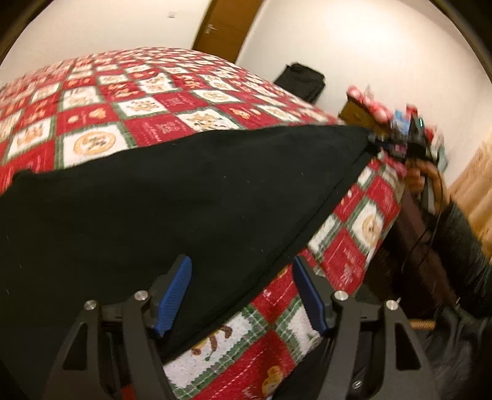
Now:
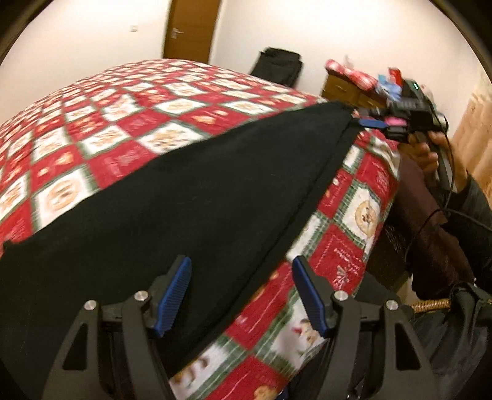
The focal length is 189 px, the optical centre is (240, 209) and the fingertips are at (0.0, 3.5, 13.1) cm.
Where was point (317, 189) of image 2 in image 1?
[334, 196]
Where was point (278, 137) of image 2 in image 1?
[306, 145]
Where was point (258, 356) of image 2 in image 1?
[278, 332]
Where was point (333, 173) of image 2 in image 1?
[348, 186]
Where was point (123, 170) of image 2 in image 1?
[162, 137]
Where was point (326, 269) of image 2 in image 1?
[335, 265]
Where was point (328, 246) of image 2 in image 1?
[339, 246]
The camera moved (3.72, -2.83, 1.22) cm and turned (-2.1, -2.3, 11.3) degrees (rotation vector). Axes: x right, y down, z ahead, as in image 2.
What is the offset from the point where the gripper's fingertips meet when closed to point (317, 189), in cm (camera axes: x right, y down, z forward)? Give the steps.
Same point in image 1: (334, 196)
Lens distortion: too large to triangulate
Estimated depth ≈ 21.8 cm
Right of the camera ≈ 9.6 cm
Down from the camera ≈ -2.5 cm
Offset = (right, down, depth) - fingertips = (9.6, -2.5, 21.8) - (0.0, 3.5, 13.1) = (9.6, -6.0, 8.7) cm
Would closing now pinch that exact spot? no
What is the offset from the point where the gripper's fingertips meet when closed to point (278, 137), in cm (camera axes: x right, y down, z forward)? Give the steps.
Same point in image 1: (306, 145)
Lens distortion: too large to triangulate
Estimated depth ≈ 25.2 cm
Right of the camera ≈ 5.5 cm
Down from the camera ≈ -10.3 cm
Offset = (right, down, depth) - fingertips = (5.5, -10.3, 25.2) - (0.0, 3.5, 13.1) = (5.5, -13.8, 12.1) cm
Would closing now pinch that exact spot? no
